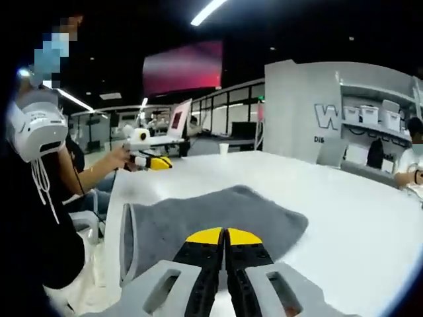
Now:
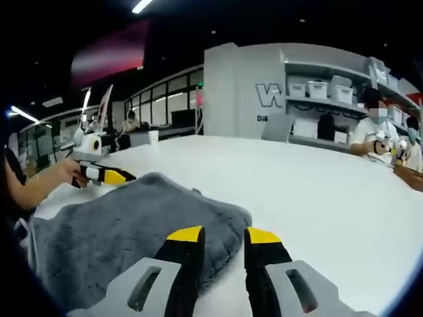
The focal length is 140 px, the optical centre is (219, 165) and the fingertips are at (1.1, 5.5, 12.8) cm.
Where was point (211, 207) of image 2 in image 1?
[287, 215]
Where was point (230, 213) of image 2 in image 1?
[299, 221]
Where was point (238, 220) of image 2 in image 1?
[302, 228]
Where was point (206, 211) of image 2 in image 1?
[282, 218]
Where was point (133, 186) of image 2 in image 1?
[227, 192]
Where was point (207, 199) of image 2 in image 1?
[285, 209]
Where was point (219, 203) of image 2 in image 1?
[293, 213]
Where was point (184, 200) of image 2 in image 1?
[267, 208]
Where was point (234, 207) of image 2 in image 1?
[303, 216]
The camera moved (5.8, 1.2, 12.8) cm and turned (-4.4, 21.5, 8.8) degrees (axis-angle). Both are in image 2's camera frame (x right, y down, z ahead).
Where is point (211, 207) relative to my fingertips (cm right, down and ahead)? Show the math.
Same point in image 1: (287, 215)
Lens distortion: too large to triangulate
Estimated depth ≈ 18.1 cm
Right of the camera ≈ -1.1 cm
Down from the camera ≈ 5.6 cm
Offset = (right, down, depth) - fingertips = (-1.1, 5.6, 18.1) - (1.1, 5.5, 12.8) = (-2.2, 0.1, 5.3) cm
If I closed now, would that point be between the fingertips? no
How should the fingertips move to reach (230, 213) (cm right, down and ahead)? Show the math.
Same point in image 1: (299, 221)
Lens distortion: too large to triangulate
Estimated depth ≈ 15.7 cm
Right of the camera ≈ 1.3 cm
Down from the camera ≈ 5.7 cm
Offset = (right, down, depth) - fingertips = (1.3, 5.7, 15.7) - (1.1, 5.5, 12.8) = (0.2, 0.2, 2.9) cm
If I closed now, would that point be between the fingertips? no
